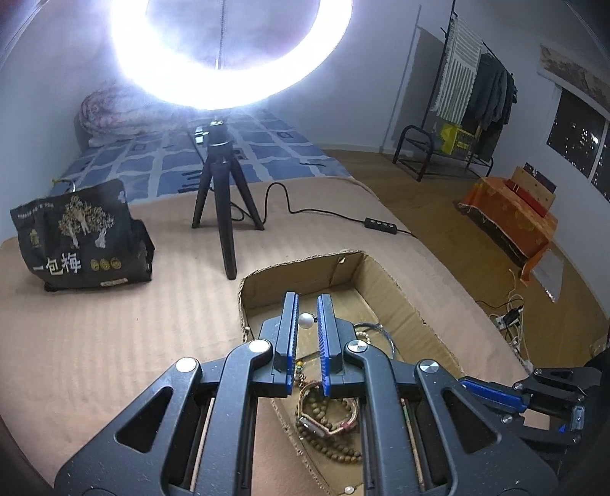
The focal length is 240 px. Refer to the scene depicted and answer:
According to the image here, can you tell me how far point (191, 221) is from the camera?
38.2 cm

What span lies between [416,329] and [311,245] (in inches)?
8.46

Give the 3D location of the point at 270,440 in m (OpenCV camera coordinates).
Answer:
(-0.034, 0.190, 0.162)

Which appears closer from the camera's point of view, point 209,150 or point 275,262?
point 209,150

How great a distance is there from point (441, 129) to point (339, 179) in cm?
178.2

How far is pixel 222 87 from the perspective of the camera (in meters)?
0.202

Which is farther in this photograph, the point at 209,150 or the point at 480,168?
the point at 480,168

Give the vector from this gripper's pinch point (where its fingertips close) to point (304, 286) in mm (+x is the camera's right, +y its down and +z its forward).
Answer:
(-1, 21, 158)

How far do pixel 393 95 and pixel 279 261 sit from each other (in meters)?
1.967

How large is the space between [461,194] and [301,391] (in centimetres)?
209.0

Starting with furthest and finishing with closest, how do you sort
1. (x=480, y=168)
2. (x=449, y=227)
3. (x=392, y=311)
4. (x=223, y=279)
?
(x=480, y=168) → (x=449, y=227) → (x=223, y=279) → (x=392, y=311)

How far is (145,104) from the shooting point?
2.169ft

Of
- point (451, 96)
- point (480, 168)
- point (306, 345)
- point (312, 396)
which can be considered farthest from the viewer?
point (480, 168)

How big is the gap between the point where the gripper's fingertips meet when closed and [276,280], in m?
0.133

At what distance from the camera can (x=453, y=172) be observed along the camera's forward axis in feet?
6.916

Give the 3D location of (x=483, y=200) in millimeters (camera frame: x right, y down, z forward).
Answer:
(1185, -272, 1225)

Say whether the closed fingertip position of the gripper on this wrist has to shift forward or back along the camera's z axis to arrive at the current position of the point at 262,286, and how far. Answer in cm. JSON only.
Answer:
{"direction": "forward", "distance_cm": 12.3}

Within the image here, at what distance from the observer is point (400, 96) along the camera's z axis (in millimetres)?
1649

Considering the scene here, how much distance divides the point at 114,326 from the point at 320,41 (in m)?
0.410

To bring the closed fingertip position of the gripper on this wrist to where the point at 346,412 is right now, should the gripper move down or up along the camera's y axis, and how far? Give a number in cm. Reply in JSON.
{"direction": "down", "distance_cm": 13.9}

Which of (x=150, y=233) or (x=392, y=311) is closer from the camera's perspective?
(x=392, y=311)

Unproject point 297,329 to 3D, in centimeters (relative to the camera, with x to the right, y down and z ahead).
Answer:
(-0.4, 3.7, 9.5)

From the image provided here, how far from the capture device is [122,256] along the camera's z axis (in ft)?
0.751

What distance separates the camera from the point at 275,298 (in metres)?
0.276

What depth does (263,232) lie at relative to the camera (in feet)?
1.288

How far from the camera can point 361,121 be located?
1.707 m

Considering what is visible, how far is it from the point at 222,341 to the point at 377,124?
203.2cm
